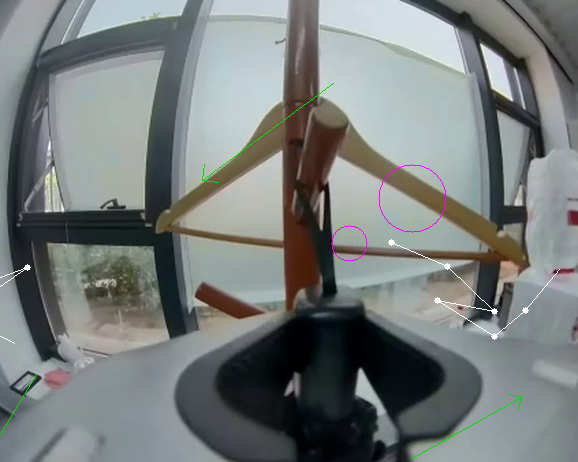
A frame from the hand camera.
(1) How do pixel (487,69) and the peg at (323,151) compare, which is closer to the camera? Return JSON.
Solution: {"answer": "peg at (323,151)"}
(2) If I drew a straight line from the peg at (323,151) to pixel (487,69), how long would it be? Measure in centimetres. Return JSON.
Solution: {"answer_cm": 177.9}
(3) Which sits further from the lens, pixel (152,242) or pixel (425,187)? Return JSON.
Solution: {"answer": "pixel (152,242)"}
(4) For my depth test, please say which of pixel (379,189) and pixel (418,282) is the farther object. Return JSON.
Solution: {"answer": "pixel (418,282)"}
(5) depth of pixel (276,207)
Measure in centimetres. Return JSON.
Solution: {"answer_cm": 84.3}
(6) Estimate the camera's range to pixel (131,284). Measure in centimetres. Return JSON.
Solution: {"answer_cm": 89.8}
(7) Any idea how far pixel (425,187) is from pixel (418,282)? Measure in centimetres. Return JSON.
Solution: {"answer_cm": 114.6}
